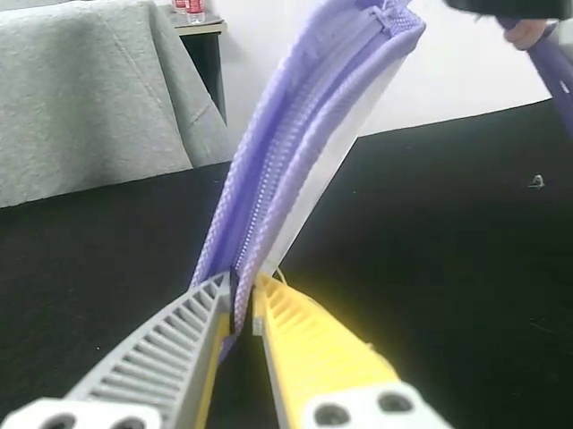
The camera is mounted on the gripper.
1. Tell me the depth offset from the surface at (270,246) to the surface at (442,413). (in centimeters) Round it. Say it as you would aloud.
nine centimetres
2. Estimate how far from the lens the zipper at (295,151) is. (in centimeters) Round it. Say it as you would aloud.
twelve centimetres
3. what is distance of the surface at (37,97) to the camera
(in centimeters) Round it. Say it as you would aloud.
forty-one centimetres
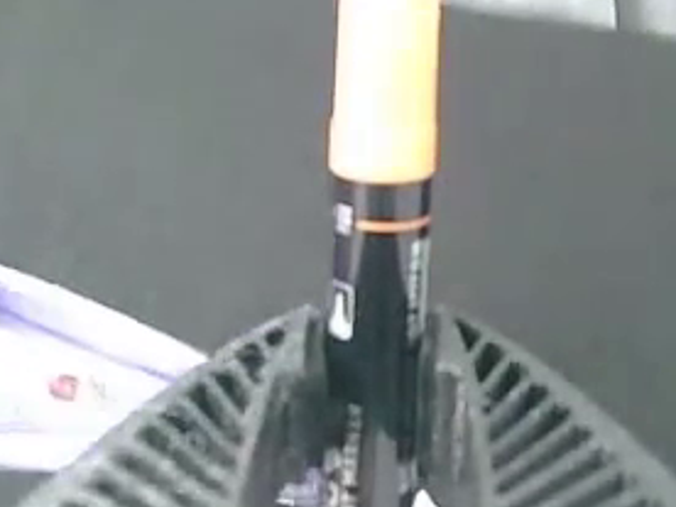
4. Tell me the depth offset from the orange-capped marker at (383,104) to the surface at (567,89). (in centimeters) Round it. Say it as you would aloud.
thirty-four centimetres
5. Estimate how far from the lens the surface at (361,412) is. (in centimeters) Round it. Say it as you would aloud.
thirteen centimetres
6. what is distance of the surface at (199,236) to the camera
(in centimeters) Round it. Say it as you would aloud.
forty-eight centimetres
